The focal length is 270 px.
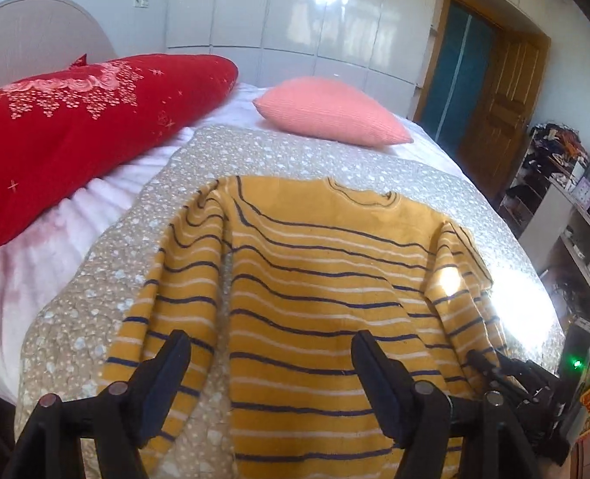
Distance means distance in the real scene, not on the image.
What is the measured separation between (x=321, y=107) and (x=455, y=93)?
299.5 cm

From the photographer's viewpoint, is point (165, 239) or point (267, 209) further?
point (267, 209)

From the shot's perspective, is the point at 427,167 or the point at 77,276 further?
the point at 427,167

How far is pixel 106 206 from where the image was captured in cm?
33.9

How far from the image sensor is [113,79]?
34.1cm

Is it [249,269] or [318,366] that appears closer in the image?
[318,366]

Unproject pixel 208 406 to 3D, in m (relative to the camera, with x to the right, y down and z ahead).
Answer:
(-0.067, 0.133, 0.175)

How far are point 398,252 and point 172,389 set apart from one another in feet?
1.14

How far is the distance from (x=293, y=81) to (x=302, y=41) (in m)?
1.49

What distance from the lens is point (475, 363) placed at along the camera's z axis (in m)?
0.23

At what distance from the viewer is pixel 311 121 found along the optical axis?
629 millimetres

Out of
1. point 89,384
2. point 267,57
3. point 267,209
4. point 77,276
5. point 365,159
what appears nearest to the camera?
point 89,384

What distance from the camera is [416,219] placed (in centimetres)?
43.3

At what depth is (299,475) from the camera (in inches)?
5.50

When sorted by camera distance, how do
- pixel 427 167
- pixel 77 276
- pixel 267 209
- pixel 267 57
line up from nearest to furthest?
pixel 77 276 < pixel 267 209 < pixel 427 167 < pixel 267 57

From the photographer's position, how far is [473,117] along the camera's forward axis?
249.7cm

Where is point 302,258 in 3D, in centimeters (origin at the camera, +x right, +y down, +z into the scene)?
(0.9, 2.3, 32.0)

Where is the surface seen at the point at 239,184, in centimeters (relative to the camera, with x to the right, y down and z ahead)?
(-8.5, -8.8, 40.5)

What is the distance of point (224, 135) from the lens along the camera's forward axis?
0.58 meters

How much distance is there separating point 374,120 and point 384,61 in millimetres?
1665

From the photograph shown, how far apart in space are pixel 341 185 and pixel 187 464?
0.48 meters

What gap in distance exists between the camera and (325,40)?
1.65 metres

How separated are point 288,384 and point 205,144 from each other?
51.3 cm
